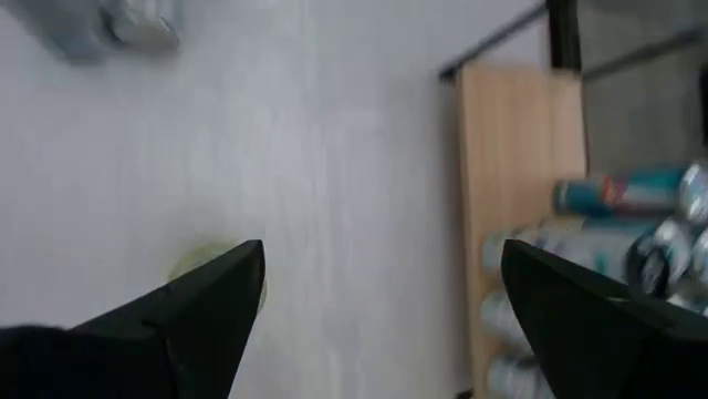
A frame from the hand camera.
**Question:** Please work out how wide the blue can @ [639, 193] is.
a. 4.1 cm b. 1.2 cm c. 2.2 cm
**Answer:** a

